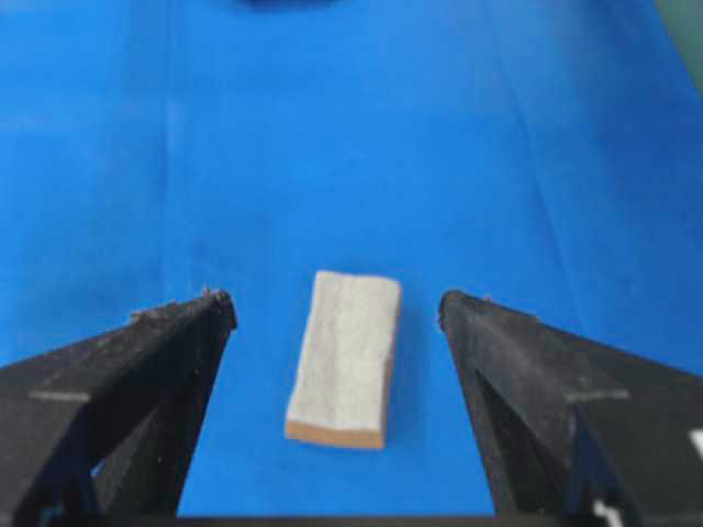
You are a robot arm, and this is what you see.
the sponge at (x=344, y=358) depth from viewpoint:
0.427 m
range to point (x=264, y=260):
0.499 m
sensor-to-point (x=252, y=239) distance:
0.509 m
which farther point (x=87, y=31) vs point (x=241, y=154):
Point (x=87, y=31)
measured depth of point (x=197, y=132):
0.571 m
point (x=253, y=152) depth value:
0.557 m
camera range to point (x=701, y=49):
0.600 m
